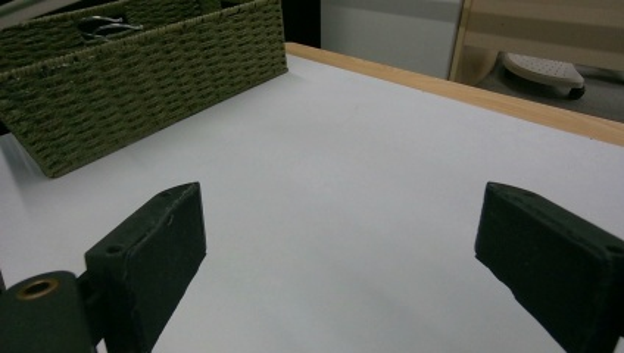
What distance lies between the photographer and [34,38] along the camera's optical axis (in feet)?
1.646

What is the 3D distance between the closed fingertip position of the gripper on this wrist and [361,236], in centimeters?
16.8

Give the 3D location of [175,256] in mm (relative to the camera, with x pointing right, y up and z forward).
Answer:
(-33, -20, 79)

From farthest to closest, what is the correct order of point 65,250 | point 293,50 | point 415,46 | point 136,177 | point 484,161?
1. point 415,46
2. point 293,50
3. point 136,177
4. point 484,161
5. point 65,250

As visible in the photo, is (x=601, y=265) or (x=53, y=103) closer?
(x=601, y=265)

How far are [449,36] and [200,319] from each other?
1.483 m

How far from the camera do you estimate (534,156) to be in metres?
0.328

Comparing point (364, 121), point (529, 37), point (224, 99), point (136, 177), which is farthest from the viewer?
point (529, 37)

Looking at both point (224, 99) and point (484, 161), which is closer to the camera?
point (484, 161)

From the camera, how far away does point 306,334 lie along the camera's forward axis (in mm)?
212

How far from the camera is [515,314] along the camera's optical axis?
210 mm

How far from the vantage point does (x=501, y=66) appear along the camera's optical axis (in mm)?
1840

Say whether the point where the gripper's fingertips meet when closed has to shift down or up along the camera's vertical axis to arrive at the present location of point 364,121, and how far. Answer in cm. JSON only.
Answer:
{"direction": "up", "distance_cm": 7.7}

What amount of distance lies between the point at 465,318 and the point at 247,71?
1.408 feet

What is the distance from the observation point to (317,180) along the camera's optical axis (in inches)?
13.02

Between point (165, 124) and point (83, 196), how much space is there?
14.0 centimetres

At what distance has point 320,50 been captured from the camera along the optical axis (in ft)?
2.166

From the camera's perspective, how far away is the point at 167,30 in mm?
389

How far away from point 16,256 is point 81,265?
0.069 m

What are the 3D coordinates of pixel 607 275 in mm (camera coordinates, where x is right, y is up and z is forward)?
(56, -19, 61)

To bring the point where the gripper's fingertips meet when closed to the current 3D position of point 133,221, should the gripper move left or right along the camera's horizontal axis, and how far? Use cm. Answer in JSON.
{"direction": "left", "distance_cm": 4.9}

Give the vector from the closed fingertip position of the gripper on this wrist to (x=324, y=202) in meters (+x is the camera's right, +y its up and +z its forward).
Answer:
(0.004, -0.018, 0.193)

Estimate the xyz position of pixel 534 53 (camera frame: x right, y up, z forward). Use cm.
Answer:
(85.0, 46.7, 120.6)

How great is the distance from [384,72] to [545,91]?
1.497 metres

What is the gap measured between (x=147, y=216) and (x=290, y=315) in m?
0.175

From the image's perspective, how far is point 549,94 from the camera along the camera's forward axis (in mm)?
1571
